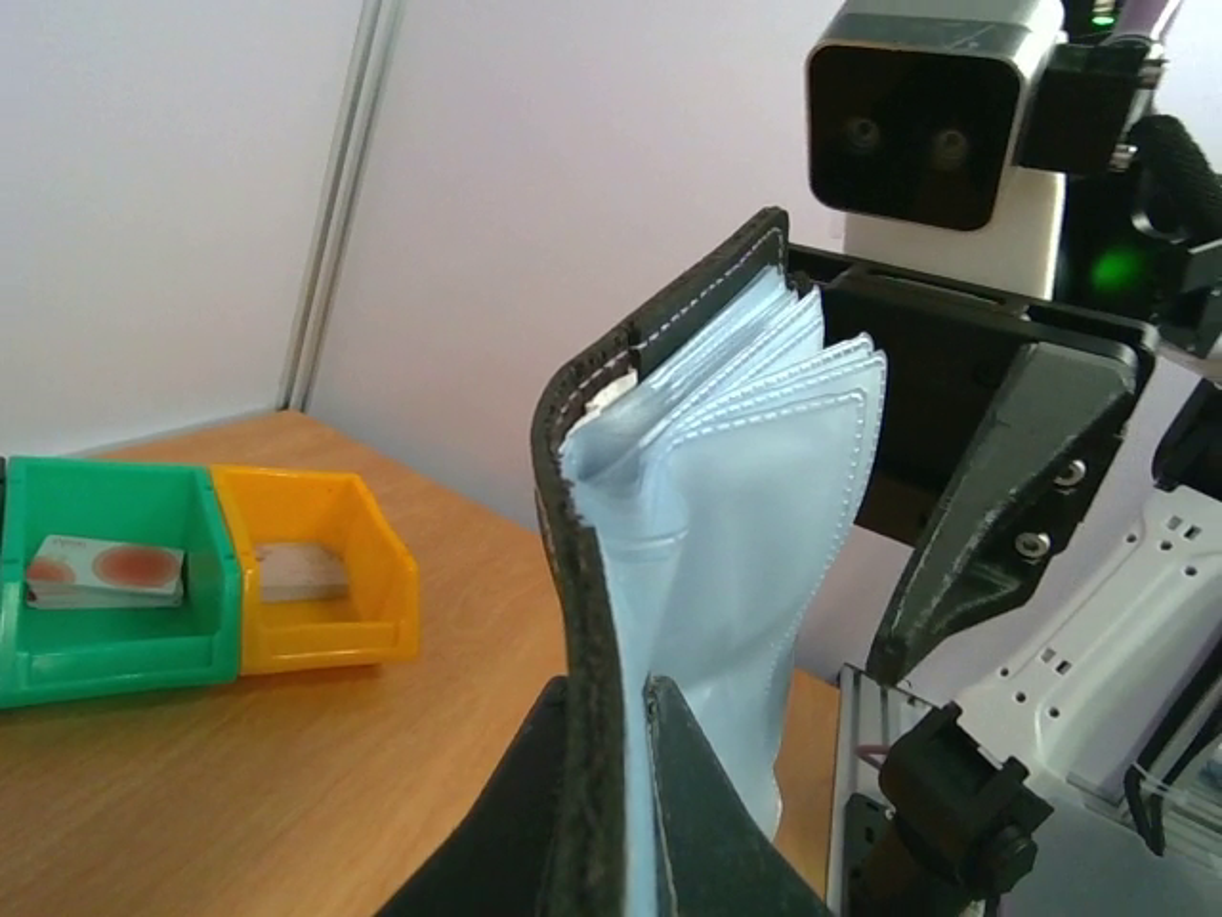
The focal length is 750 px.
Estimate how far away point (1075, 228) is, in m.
0.254
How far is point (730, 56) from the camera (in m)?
0.687
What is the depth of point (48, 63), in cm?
53.3
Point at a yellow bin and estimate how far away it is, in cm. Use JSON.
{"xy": [270, 505], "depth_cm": 60.2}
